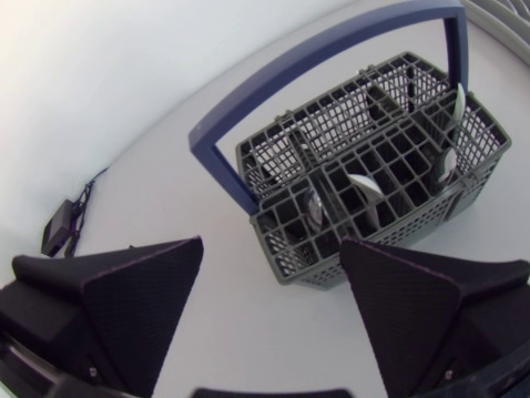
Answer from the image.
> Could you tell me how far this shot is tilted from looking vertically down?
~37°
